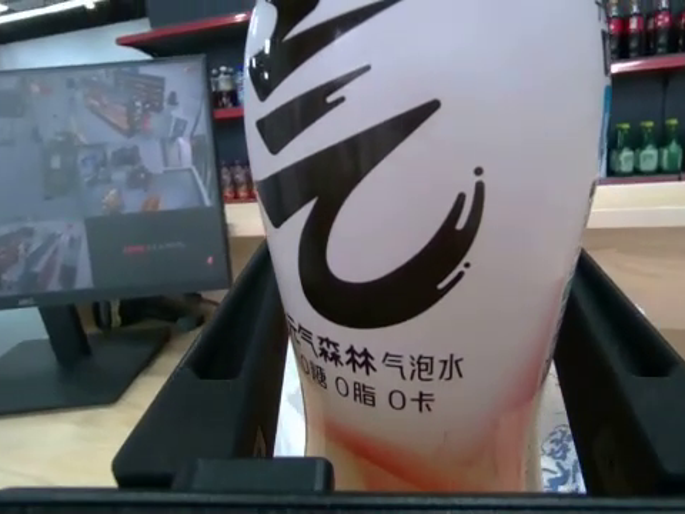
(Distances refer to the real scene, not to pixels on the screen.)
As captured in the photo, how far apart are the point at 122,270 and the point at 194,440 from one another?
0.576 m

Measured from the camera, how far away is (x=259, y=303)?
0.102 metres

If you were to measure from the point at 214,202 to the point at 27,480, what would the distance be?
0.333 meters

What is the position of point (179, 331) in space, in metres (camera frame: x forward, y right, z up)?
(0.717, -0.242, -0.112)

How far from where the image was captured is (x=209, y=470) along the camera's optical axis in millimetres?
65

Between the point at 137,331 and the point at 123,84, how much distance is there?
0.346m

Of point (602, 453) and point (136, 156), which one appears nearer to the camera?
point (602, 453)

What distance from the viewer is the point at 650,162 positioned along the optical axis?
1.626m

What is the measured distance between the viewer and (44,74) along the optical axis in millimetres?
585

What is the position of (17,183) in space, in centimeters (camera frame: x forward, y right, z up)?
(59.6, -39.0, 8.9)

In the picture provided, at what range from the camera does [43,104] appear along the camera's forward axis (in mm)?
590

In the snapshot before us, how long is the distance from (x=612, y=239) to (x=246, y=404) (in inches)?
22.42

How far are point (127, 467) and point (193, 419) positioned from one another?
0.036ft

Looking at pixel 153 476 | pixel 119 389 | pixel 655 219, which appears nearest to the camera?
pixel 153 476

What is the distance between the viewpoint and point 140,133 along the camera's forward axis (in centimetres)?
58.6

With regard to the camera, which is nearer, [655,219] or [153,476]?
[153,476]

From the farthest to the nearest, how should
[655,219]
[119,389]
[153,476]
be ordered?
1. [119,389]
2. [655,219]
3. [153,476]

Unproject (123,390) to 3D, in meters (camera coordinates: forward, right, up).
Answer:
(0.573, -0.257, -0.158)

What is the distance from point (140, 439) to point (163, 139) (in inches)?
22.43

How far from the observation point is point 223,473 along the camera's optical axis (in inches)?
2.51

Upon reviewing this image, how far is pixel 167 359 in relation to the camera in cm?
65.4

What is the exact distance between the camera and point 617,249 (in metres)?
0.535

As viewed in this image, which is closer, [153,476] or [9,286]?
[153,476]
